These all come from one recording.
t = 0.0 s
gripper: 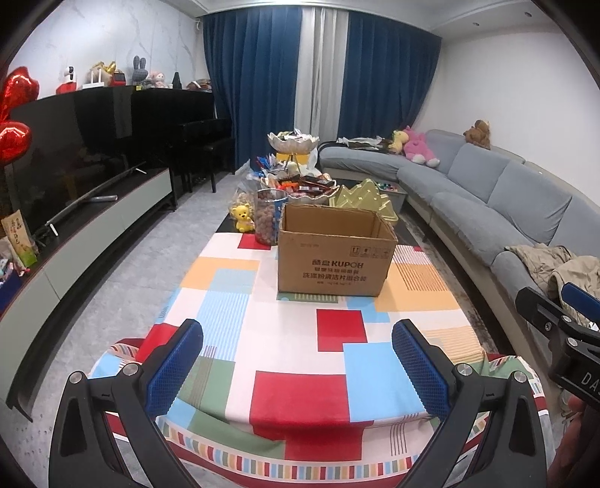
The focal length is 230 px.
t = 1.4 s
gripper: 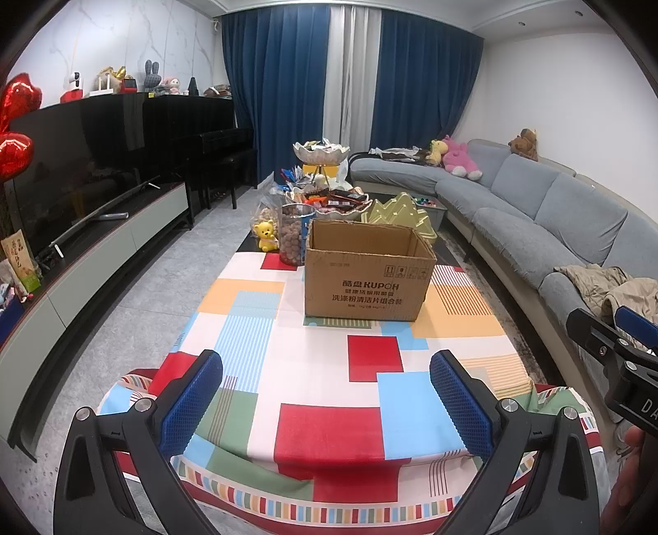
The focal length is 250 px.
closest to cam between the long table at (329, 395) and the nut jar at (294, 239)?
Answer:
long table
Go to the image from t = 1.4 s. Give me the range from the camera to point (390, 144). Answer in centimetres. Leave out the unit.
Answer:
253
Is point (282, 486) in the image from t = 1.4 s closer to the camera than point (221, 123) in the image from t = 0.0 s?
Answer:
yes
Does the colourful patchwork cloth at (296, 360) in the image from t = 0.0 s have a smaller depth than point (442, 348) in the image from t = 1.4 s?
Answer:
yes
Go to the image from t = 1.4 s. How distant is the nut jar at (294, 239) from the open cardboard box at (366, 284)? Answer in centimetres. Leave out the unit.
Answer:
25
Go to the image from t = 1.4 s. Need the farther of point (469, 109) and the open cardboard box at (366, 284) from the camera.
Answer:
point (469, 109)
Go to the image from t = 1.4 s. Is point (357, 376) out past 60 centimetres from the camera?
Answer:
no
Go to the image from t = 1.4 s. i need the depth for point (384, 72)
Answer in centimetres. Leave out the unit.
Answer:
202
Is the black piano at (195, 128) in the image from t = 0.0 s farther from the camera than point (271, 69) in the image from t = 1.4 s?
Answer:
no
